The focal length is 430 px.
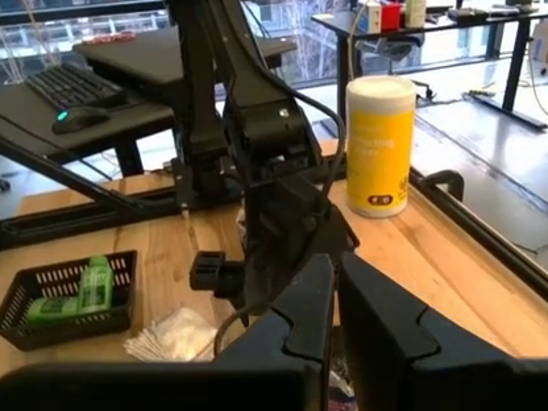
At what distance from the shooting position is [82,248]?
71.4 cm

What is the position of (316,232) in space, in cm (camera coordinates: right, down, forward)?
(3.7, 2.3, 36.6)

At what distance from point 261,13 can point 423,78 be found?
64.27 inches

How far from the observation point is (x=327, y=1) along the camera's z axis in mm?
3571

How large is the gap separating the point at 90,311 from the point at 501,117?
3.373 meters

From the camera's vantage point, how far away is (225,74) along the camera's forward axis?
41.9cm

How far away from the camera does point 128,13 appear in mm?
3295

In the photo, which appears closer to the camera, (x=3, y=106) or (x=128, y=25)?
(x=3, y=106)

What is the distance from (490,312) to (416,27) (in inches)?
86.96

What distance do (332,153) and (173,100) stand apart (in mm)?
420

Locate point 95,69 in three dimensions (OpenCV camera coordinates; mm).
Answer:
(-548, -420, 1332)

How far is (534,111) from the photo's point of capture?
3.147 metres

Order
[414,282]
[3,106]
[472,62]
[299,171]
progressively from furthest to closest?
[472,62]
[3,106]
[414,282]
[299,171]

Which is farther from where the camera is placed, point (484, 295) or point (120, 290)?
point (120, 290)

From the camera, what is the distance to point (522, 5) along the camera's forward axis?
253.0 cm

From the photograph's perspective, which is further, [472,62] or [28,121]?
[472,62]

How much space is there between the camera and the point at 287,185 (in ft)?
1.229

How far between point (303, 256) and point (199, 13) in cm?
27.8

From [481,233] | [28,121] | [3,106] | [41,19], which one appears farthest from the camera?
[41,19]

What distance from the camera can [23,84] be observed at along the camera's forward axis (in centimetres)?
133.3

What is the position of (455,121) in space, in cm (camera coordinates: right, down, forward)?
(138.1, -63.7, 315.5)

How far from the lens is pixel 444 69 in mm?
4083

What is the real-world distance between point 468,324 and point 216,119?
1.552 ft
